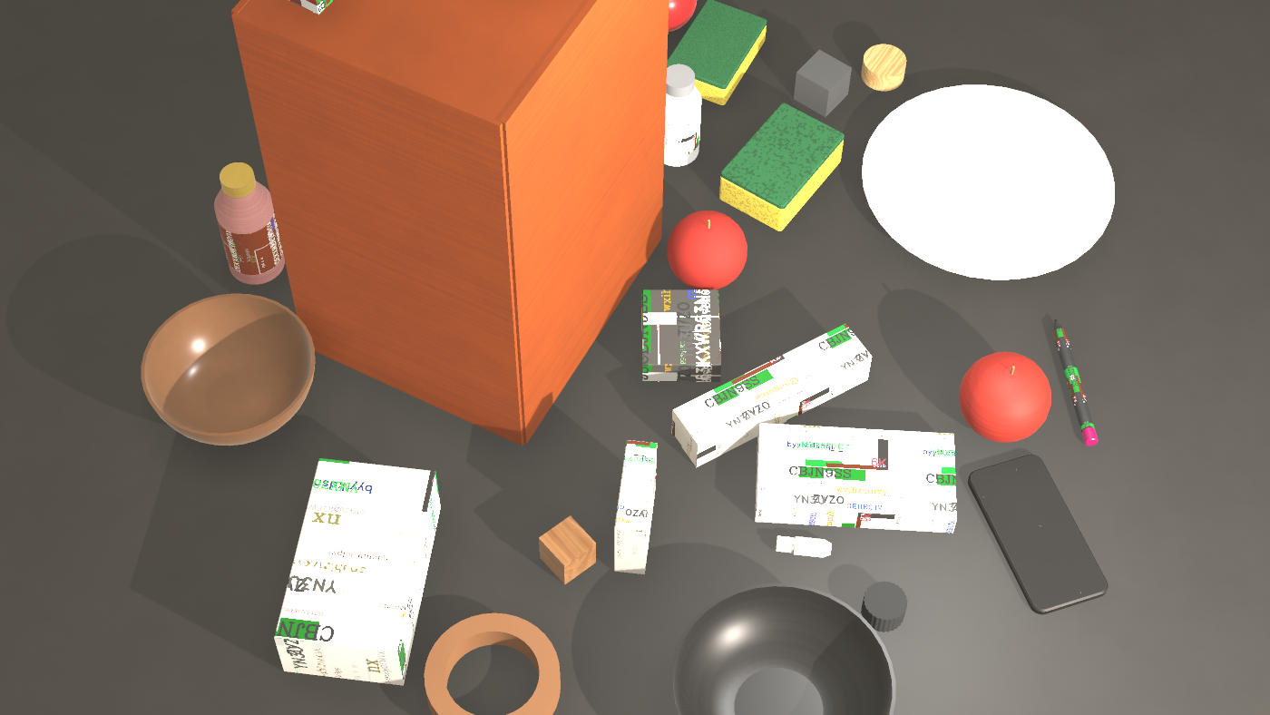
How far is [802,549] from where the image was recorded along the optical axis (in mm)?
1729

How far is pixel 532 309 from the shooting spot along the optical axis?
1.669 metres

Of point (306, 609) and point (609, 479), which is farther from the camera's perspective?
point (609, 479)

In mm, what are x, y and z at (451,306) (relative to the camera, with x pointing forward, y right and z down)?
(1674, -150, -42)

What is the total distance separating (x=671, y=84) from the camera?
1.903 metres

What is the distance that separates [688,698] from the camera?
163.9 centimetres

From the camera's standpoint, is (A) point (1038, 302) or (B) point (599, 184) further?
(A) point (1038, 302)

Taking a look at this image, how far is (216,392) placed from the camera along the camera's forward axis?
1823 mm

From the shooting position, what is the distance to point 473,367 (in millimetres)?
1734

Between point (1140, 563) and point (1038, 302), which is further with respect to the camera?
point (1038, 302)

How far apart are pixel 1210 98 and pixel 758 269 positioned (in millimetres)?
506

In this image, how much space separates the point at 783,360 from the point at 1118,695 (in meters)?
0.403

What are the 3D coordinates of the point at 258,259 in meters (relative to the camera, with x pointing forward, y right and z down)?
(1.867, -0.344, -0.090)

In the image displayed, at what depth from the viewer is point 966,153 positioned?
6.526 ft

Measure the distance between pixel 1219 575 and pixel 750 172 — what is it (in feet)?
1.841

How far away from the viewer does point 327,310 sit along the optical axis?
178.3 cm

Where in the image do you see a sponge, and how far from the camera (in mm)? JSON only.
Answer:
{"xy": [719, 48], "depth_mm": 2029}

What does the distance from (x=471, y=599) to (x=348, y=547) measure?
11.6 cm
